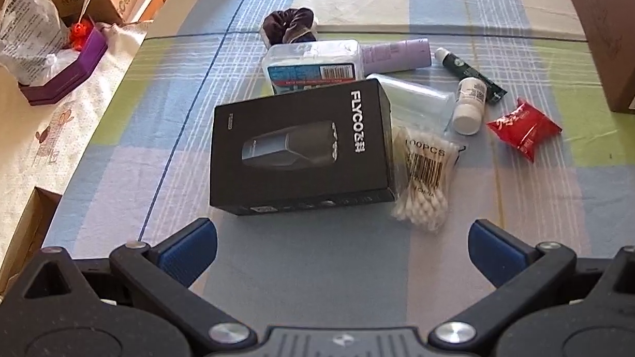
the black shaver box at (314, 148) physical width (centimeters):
8.2
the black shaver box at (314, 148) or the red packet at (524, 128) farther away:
red packet
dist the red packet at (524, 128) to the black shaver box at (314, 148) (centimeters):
17.3
